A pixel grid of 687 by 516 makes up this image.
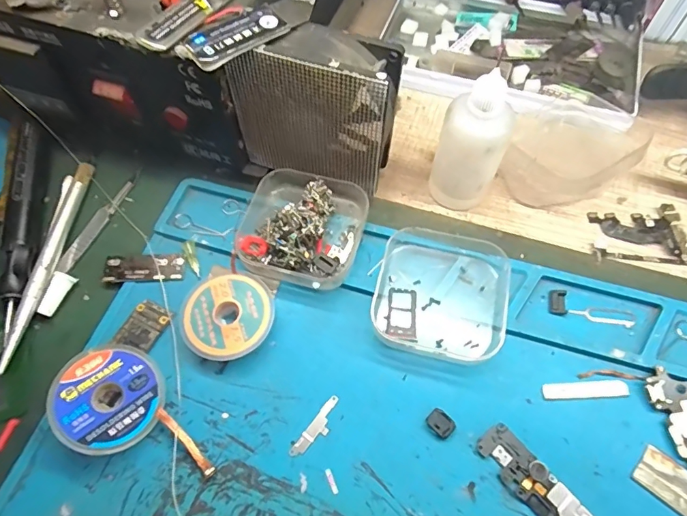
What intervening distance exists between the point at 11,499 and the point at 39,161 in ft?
0.600

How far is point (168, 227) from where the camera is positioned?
25.2 centimetres

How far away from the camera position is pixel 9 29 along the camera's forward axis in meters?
0.223

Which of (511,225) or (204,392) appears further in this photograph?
(511,225)

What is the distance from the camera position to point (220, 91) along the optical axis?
215 millimetres

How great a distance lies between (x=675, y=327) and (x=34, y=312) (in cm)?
32.5

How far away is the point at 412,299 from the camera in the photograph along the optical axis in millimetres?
226

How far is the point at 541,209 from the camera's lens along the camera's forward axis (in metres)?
0.264

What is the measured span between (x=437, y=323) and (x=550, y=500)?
8.7cm

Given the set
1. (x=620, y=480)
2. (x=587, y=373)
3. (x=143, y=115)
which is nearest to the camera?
(x=620, y=480)

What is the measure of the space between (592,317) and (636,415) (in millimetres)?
48

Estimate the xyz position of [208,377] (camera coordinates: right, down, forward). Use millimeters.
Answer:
(-66, 59, 216)

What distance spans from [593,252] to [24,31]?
31.7 centimetres

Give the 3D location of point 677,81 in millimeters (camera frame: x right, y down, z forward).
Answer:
(231, -122, 304)

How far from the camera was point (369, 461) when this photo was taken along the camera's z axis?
0.197 meters

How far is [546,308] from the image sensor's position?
0.228m

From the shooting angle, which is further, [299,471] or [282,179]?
[282,179]

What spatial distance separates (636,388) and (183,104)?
26.0 centimetres

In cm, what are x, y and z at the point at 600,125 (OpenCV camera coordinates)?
(16.1, -8.3, 27.6)

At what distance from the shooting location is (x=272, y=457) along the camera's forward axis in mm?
199

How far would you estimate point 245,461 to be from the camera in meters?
0.198

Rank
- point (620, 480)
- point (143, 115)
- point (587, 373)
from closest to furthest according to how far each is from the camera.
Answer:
1. point (620, 480)
2. point (587, 373)
3. point (143, 115)

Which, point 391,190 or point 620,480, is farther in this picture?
point 391,190
